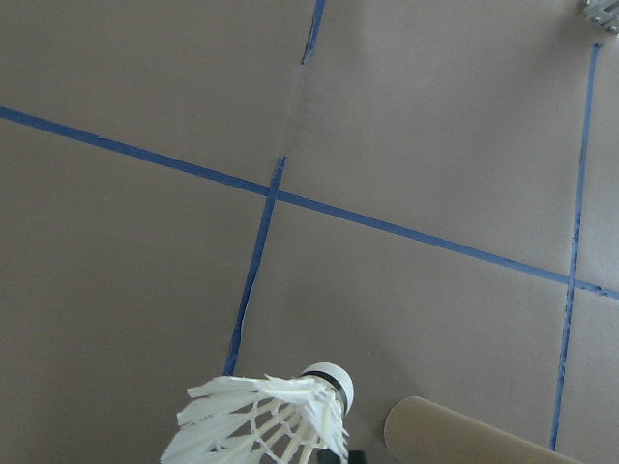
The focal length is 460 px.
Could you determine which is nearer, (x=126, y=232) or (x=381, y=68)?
(x=126, y=232)

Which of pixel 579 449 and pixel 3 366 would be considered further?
pixel 579 449

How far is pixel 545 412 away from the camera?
534 millimetres

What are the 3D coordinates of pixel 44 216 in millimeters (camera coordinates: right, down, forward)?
(-226, -21, 389)

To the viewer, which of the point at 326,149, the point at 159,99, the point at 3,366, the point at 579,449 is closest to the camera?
the point at 3,366

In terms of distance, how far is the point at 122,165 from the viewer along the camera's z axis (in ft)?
1.35

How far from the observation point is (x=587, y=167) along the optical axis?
1.955 ft

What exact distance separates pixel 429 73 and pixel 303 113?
0.17 metres

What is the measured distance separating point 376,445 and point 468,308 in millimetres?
180

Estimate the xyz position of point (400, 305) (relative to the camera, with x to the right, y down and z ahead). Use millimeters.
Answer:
(98, 70, 488)

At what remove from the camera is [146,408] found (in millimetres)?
399

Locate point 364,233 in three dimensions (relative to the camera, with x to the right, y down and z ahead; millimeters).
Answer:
(58, -7, 483)

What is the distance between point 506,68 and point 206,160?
0.40m

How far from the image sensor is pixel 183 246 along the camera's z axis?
42.3cm

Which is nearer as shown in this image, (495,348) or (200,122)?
(200,122)

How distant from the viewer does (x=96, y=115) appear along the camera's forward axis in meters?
0.41

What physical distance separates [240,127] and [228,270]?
0.14 meters

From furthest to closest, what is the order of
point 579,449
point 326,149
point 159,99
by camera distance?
point 579,449 > point 326,149 > point 159,99

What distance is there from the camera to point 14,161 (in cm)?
38.5

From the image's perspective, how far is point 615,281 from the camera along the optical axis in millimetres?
591

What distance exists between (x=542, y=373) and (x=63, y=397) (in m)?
0.51

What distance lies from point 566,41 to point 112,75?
1.871 feet

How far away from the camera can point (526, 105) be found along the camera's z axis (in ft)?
1.88
